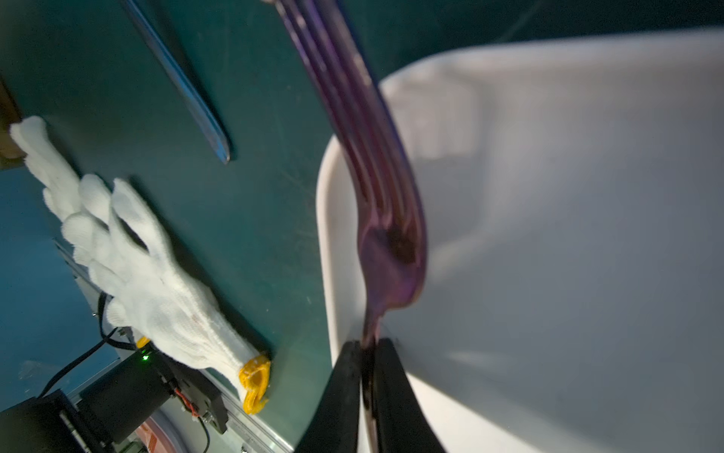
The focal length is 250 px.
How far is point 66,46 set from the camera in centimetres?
13.2

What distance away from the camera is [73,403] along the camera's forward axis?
0.239 metres

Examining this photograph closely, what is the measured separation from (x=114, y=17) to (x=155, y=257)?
11.6 cm

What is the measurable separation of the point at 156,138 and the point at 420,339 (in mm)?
144

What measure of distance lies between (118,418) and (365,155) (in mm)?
365

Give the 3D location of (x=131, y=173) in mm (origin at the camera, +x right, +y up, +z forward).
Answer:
(-134, 24, 148)

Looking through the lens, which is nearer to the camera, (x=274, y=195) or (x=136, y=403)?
(x=274, y=195)

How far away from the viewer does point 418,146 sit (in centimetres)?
6.0

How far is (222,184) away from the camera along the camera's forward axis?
0.361 feet

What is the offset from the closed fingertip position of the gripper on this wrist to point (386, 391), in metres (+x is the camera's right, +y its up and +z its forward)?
(0.002, 0.006, -0.025)

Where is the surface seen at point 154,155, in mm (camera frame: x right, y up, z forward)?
(-104, 29, 128)

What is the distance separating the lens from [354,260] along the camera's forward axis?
0.081 meters

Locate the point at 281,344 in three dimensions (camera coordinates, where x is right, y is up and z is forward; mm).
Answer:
(-43, -64, 138)

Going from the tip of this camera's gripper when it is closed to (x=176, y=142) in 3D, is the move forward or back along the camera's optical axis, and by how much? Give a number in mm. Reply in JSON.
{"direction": "forward", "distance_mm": 20}

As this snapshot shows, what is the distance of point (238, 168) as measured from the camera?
101 mm

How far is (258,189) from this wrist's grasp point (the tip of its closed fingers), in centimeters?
7.6

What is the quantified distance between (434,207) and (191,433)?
449mm

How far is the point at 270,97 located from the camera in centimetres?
8.1

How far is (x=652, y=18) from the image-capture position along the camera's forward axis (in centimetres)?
4.0

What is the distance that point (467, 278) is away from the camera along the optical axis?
0.068 metres

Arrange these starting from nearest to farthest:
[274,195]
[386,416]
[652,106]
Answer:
[652,106] < [386,416] < [274,195]

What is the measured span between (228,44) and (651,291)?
0.403ft

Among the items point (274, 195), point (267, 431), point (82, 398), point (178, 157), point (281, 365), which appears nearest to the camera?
point (274, 195)

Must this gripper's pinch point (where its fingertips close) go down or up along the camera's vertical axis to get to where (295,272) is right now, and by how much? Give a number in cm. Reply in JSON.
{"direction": "up", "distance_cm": 2.9}

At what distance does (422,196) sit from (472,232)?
0.049 feet

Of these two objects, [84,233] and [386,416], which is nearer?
[386,416]

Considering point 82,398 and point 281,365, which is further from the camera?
point 82,398
